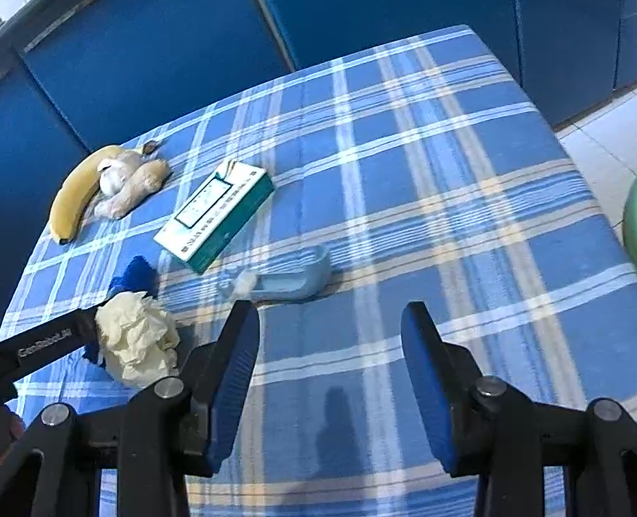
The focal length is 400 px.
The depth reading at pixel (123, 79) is 52.9 cm.
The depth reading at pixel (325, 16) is 54.7 cm.
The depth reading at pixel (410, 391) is 17.8 cm.
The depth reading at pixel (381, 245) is 23.3 cm.
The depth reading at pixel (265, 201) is 29.5 cm.
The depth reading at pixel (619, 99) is 86.7 cm.
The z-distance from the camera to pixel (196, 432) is 7.4 cm.
